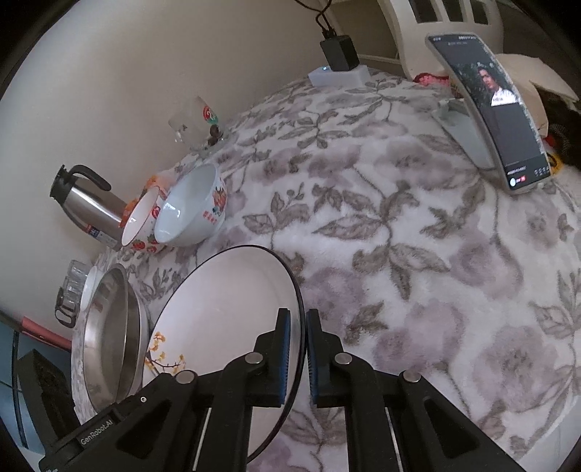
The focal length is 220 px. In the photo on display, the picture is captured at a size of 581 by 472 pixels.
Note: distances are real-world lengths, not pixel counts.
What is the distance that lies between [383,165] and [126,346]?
0.327 m

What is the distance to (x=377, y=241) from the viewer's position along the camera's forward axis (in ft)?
0.542

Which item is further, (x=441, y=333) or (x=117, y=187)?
(x=117, y=187)

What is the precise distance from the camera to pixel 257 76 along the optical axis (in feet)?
1.351

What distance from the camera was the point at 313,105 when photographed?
309 millimetres

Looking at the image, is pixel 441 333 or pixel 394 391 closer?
pixel 394 391

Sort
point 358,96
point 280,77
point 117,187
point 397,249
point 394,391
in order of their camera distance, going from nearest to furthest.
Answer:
point 394,391
point 397,249
point 358,96
point 280,77
point 117,187

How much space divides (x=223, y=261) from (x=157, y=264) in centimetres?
19.2

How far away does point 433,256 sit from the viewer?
140mm

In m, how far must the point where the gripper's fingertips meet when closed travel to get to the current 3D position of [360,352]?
0.053

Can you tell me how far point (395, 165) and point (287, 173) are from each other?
0.407 feet

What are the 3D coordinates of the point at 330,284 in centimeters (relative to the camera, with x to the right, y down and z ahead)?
(2.7, 2.2, 16.8)

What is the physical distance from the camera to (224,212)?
25.1 cm

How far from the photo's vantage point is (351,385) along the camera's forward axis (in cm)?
6.4

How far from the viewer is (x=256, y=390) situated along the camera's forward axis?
0.217ft

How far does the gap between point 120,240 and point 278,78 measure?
57.1 cm

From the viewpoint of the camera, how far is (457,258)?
0.129m

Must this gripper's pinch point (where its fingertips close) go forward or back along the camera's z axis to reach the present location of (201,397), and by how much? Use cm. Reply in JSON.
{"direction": "back", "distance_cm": 6.6}

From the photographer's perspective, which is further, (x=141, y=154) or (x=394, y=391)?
(x=141, y=154)

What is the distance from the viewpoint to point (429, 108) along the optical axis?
200 millimetres

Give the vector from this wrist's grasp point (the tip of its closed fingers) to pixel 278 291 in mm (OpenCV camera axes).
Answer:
(-12, -12, 24)

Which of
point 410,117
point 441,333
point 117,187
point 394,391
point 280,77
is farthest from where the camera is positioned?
point 117,187

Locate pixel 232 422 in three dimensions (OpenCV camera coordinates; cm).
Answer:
(-1.7, 4.6, 4.7)

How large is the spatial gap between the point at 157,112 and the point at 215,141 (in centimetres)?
23.2

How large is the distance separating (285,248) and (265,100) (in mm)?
414

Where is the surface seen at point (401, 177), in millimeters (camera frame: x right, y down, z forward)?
(97, -72, 178)

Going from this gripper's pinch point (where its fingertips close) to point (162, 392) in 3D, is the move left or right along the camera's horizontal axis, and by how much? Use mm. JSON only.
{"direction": "left", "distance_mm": 47}
